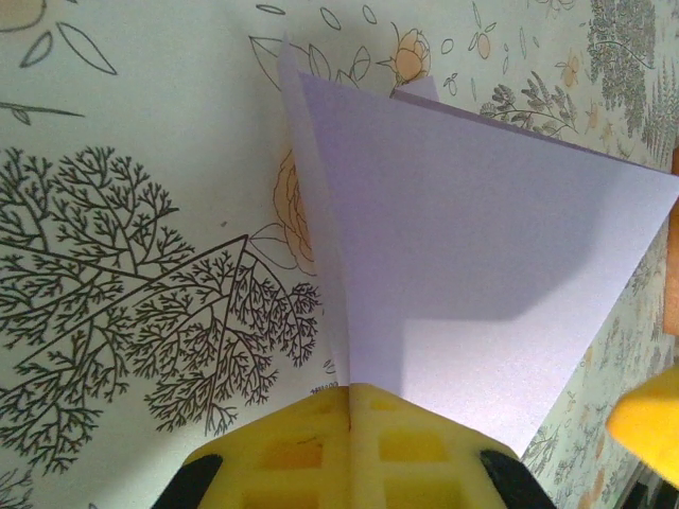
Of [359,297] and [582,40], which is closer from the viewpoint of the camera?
[359,297]

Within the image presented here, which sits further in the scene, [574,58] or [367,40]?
[574,58]

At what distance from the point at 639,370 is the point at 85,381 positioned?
49.4 cm

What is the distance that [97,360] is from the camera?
80 mm

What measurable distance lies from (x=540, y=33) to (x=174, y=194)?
0.19m

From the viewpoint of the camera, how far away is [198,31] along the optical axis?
0.285 ft

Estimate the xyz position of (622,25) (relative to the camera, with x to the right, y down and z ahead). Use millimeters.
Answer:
(186, -152, 272)

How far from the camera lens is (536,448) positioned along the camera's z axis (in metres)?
0.24

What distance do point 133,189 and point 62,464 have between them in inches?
2.14

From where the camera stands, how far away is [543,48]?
0.20 metres

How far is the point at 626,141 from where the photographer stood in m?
0.31

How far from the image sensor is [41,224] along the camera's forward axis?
72 millimetres

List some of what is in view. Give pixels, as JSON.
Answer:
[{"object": "paper", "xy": [467, 244]}]

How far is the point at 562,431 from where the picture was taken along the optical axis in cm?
27.4

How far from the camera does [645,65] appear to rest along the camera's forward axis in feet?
1.05

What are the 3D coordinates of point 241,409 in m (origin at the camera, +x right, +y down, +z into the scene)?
(-0.026, 0.039, 0.103)

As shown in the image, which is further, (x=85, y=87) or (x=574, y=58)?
(x=574, y=58)
